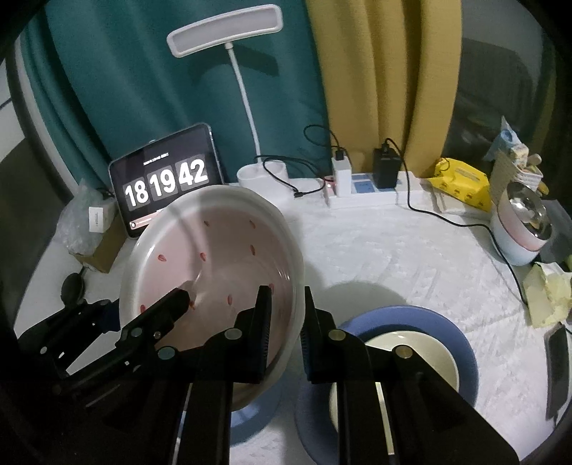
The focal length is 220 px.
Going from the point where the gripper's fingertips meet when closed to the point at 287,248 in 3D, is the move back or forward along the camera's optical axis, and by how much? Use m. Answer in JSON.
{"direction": "back", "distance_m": 0.025}

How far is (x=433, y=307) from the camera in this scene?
23.5cm

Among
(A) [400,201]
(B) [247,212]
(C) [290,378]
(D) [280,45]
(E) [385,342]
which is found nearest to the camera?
(B) [247,212]

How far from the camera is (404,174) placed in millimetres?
387

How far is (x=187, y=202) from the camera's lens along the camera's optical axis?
127 millimetres

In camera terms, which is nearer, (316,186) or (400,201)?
(400,201)

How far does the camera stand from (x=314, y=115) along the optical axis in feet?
1.275

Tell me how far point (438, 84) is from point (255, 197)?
35.8 centimetres

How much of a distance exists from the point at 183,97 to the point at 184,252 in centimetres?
37.0

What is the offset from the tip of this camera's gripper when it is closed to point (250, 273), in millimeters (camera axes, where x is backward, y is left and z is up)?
(-17, 23, 10)

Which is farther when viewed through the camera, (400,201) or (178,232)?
(400,201)

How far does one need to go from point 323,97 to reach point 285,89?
0.241 ft

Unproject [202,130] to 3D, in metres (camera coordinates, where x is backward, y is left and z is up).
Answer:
(-0.369, 0.155, 0.197)

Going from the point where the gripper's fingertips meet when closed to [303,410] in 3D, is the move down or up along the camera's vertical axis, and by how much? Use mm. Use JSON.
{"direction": "down", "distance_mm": 112}

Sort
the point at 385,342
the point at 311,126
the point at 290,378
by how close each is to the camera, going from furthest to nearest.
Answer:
1. the point at 311,126
2. the point at 290,378
3. the point at 385,342

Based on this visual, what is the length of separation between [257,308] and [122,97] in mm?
496

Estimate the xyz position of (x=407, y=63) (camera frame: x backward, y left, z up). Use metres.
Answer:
(-0.236, -0.203, 0.278)

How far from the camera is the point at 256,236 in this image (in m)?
0.131

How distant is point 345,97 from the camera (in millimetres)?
302

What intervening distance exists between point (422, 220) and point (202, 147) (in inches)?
16.80

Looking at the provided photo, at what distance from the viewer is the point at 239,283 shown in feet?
0.487

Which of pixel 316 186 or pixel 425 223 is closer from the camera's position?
pixel 425 223

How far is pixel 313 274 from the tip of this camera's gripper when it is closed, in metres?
0.187

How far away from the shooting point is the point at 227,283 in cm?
15.1

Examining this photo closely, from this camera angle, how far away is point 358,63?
0.234 m

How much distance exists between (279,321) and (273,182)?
303 millimetres

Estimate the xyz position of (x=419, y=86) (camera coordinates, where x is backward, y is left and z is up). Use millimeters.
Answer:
(-240, -214, 231)
